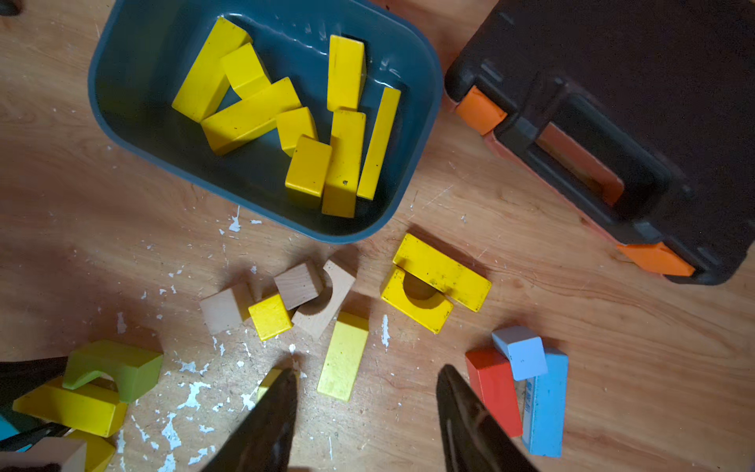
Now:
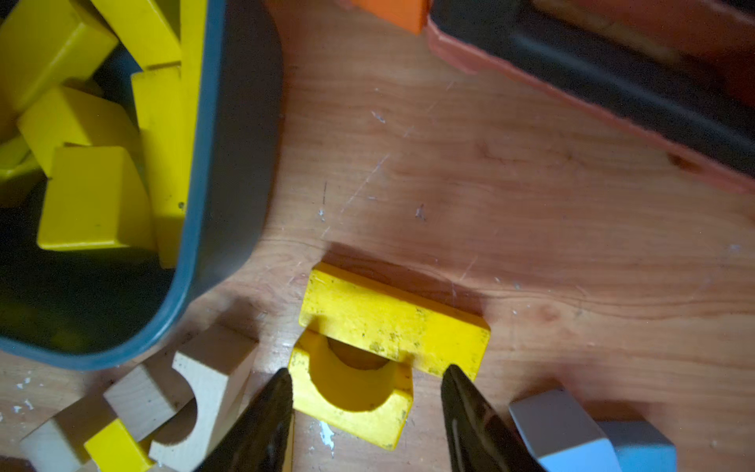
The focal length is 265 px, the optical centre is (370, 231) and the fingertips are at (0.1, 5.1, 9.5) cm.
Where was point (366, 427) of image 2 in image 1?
[426, 317]
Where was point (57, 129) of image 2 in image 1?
[300, 126]
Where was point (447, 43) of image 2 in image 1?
[497, 144]
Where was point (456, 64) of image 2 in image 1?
[496, 152]
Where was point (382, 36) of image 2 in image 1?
[461, 128]
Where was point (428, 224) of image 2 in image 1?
[467, 225]
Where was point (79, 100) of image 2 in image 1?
[311, 115]
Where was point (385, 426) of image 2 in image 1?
[436, 318]
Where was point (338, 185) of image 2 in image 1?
[424, 193]
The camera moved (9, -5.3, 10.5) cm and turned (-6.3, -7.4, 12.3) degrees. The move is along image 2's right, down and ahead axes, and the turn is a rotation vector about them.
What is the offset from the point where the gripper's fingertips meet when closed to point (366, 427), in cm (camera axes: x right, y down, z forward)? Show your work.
Same point in image 1: (426, 317)
Lens distortion: small
Corrected for the turn = (426, 317) rotated by (6.3, 7.4, -12.3) degrees = (475, 271)
Disparity in y = 271 − 427 = -156 px
Pixels from centre = 271 − 231 = 40 px
Depth = (focal length × move down − pixels from centre × move ahead) ÷ disparity = (265 × (-5.3) − 40 × 10.5) ÷ (-156) = (-1404.5 − 420) ÷ (-156) = -1824.5 ÷ (-156) = 11.7 cm
Right of the camera ≈ -0.2 cm
Down from the camera ≈ 8.1 cm
From the fingertips = (right, down, depth) − fingertips = (-0.2, 8.1, 11.7) − (0.1, 5.1, 9.5) = (-0.3, 3.0, 2.2) cm
Between the fingers? no
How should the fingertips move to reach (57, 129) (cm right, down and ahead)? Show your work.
Same point in image 1: (300, 126)
Lens distortion: small
Corrected for the turn = (300, 126) rotated by (6.3, 7.4, -12.3) degrees = (309, 109)
Disparity in x = 309 − 57 = 252 px
Pixels from centre = 309 − 370 = -61 px
Depth = (focal length × move right − pixels from centre × move ahead) ÷ disparity = (265 × 9 − (-61) × 10.5) ÷ 252 = (2385 − (-640.5)) ÷ 252 = 3025.5 ÷ 252 = 12.0 cm
Right of the camera ≈ -14.2 cm
Down from the camera ≈ -4.3 cm
From the fingertips = (right, down, depth) − fingertips = (-14.2, -4.3, 12.0) − (0.1, 5.1, 9.5) = (-14.3, -9.4, 2.5) cm
Between the fingers? no
